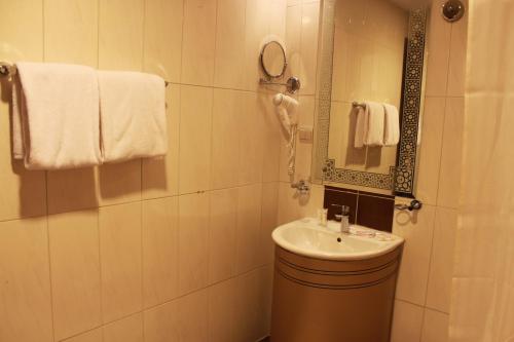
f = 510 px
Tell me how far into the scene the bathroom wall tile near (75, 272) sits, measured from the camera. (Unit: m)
approx. 1.849 metres
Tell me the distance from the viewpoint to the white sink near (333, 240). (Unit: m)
approx. 2.335 metres
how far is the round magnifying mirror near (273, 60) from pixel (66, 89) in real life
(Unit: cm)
approx. 111.1 centimetres
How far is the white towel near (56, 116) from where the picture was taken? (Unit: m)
approx. 1.665 metres
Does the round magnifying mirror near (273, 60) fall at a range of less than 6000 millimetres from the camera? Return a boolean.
true
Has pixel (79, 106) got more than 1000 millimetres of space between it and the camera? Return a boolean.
true
